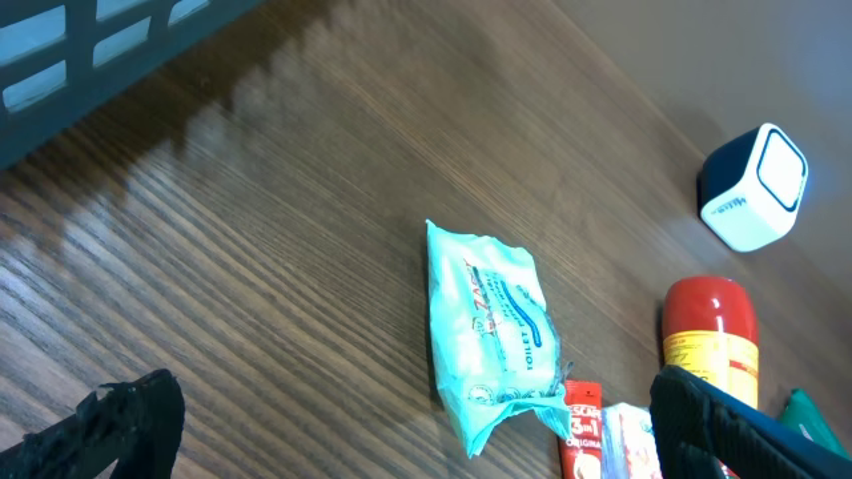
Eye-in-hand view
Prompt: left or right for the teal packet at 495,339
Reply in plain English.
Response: In this image, the teal packet at 495,339 sits on the gripper's right.

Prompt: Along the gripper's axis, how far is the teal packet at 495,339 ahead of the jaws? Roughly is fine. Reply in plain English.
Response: Moving straight along its axis, the tool tip reaches the level of the teal packet at 495,339 after 10 centimetres.

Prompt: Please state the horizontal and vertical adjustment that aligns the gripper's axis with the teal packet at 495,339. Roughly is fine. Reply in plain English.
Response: The alignment correction needed for the teal packet at 495,339 in the gripper's frame is 3 centimetres to the right and 6 centimetres down.

